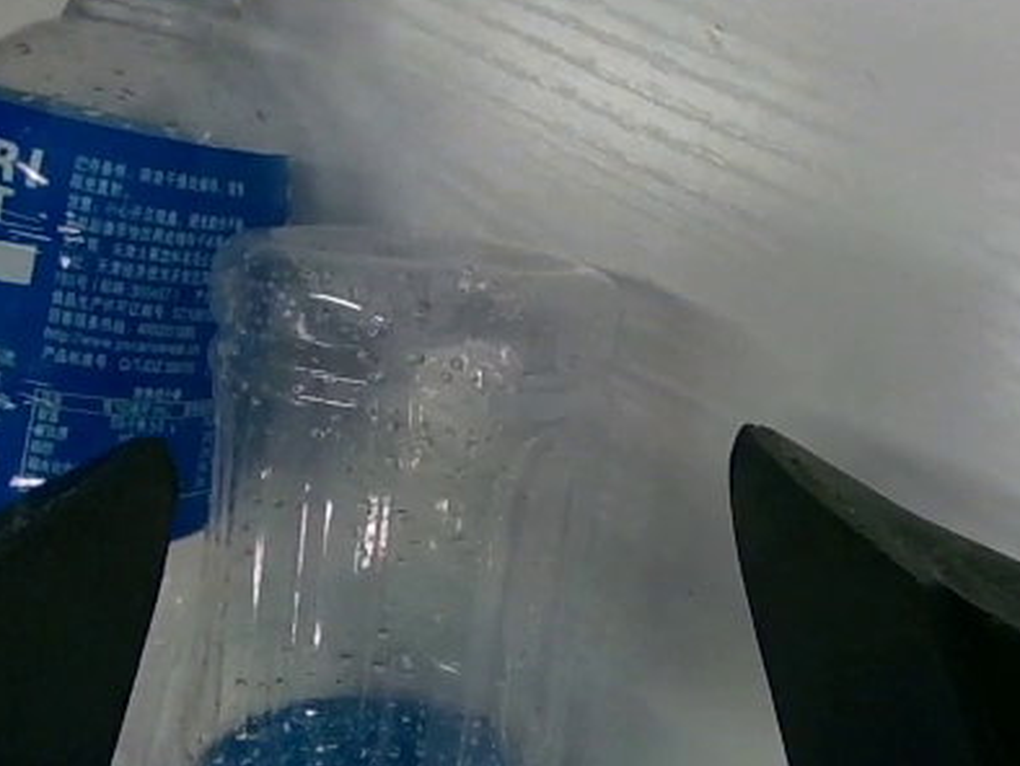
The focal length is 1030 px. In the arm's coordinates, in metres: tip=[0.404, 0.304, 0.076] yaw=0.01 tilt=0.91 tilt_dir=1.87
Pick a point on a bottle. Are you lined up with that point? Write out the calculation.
Bottle: at (110, 143)
Spot straight below the gripper: (453, 451)
Offset right in the picture ≈ -0.050 m
Offset up in the picture ≈ 0.046 m
Picture right, in the arm's axes = (cos(yaw), sin(yaw)) = (cos(0.01), sin(0.01)) = (1.000, 0.010)
Picture up, in the arm's axes = (-sin(yaw), cos(yaw)) = (-0.010, 1.000)
Move = offset right × picture right + offset up × picture up = -0.050 × (1.000, 0.010) + 0.046 × (-0.010, 1.000) = (-0.050, 0.045) m
New position = tip + move = (0.404, 0.304) + (-0.050, 0.045) = (0.354, 0.349) m
Distance to move = √((-0.050)² + 0.045²) = 0.067 m
Lined up (within 0.02 m)? 0.067 ≥ 0.02, so no
